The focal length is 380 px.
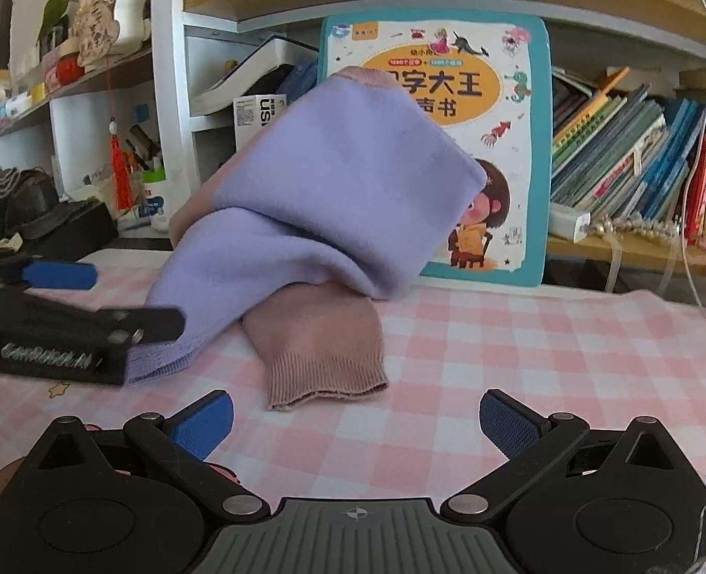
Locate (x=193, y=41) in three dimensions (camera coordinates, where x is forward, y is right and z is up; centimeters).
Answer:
(39.7, -20.8, 32.5)

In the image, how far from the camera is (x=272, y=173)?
29.4 cm

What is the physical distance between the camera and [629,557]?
34 millimetres

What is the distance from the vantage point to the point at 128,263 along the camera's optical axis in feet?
1.460

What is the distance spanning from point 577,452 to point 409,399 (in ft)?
0.480

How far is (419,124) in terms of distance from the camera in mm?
323

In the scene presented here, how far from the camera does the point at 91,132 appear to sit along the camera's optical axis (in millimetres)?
633

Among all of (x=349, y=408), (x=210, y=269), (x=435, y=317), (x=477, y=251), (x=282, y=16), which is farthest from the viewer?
(x=282, y=16)

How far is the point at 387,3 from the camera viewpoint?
371mm

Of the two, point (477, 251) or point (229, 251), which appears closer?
point (229, 251)

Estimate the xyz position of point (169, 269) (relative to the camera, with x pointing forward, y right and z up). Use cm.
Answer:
(24.3, -12.6, 1.3)

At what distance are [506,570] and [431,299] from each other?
0.944 ft

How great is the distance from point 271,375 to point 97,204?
515mm

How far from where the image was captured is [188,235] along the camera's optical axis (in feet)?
0.864

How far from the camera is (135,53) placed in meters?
0.427

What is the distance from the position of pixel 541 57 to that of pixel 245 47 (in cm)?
46.3

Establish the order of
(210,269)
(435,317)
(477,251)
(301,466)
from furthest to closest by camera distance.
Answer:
1. (477,251)
2. (435,317)
3. (210,269)
4. (301,466)

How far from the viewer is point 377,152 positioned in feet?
1.054

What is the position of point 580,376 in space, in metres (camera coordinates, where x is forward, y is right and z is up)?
(0.216, 0.151, -0.058)

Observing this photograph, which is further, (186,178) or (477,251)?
(186,178)

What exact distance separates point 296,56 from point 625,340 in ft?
1.511

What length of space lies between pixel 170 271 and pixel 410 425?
0.603 ft

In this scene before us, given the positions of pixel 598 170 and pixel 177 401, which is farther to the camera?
pixel 598 170
